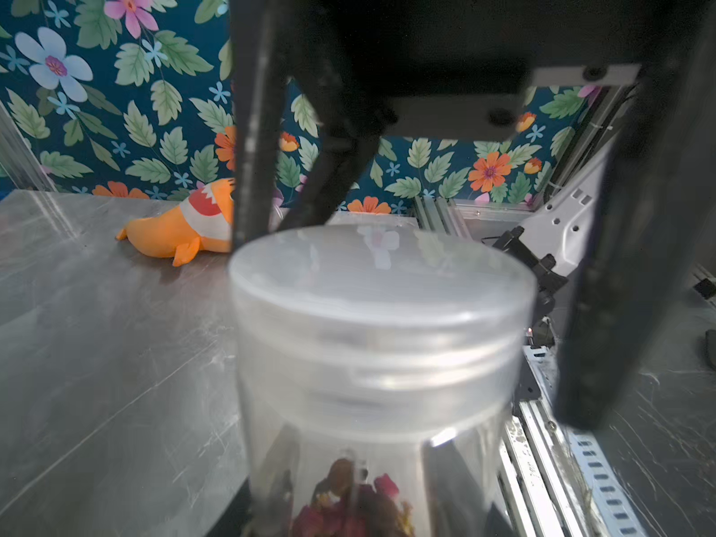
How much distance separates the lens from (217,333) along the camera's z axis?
0.40 metres

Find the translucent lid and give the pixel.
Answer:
(368, 395)

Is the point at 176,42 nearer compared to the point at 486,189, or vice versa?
the point at 176,42

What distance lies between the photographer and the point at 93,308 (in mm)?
400

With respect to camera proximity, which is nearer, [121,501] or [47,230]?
[121,501]

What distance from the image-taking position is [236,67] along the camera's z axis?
0.221 feet

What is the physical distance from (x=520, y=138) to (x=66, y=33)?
74.2cm

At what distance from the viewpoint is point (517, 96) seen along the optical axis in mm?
77

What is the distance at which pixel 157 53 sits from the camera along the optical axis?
1.495 feet

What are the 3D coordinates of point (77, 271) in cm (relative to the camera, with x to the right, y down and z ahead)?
(-39.9, 0.5, 43.6)

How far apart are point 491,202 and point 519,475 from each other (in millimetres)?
518

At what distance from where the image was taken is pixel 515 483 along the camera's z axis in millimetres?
322

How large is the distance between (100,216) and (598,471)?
2.600 feet

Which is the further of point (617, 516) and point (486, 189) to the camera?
point (486, 189)

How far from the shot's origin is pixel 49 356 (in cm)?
35.3

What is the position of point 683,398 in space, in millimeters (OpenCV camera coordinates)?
(467, 174, 414)

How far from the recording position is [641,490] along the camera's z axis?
0.33 metres

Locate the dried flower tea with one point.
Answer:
(360, 506)

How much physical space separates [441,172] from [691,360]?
1.670 feet
